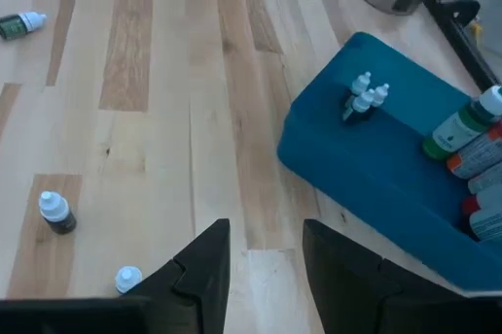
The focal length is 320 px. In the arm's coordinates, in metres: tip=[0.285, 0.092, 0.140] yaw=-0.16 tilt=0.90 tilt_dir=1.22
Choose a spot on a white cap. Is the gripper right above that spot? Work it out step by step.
White cap: pixel (128, 278)
Going straight down, the gripper lands at: (202, 299)
Gap right in the image ≈ -0.053 m
Gap up in the image ≈ 0.005 m
Image right, in the arm's axes = (cos(yaw), sin(yaw)) = (cos(-0.16), sin(-0.16)) = (0.987, -0.159)
Image up, in the arm's axes = (-sin(yaw), cos(yaw)) = (0.159, 0.987)
Move = gap right · image right + gap up · image up = -0.053 · (0.987, -0.159) + 0.005 · (0.159, 0.987) = (-0.052, 0.013) m
Target = tip + move = (0.285, 0.092) + (-0.052, 0.013) = (0.233, 0.105) m
Distance to move = √((-0.052)² + 0.013²) = 0.054 m
Lined up (within 0.02 m)? 0.054 ≥ 0.02, so no
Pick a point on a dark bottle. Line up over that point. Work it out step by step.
Dark bottle: pixel (54, 209)
Going straight down, the gripper lands at: (202, 299)
Gap right in the image ≈ -0.110 m
Gap up in the image ≈ 0.049 m
Image right, in the arm's axes = (cos(yaw), sin(yaw)) = (cos(-0.16), sin(-0.16)) = (0.987, -0.159)
Image up, in the arm's axes = (-sin(yaw), cos(yaw)) = (0.159, 0.987)
Move = gap right · image right + gap up · image up = -0.110 · (0.987, -0.159) + 0.049 · (0.159, 0.987) = (-0.101, 0.066) m
Target = tip + move = (0.285, 0.092) + (-0.101, 0.066) = (0.184, 0.158) m
Distance to move = √((-0.101)² + 0.066²) = 0.121 m
Lined up before moving (within 0.02 m)? 0.121 ≥ 0.02, so no
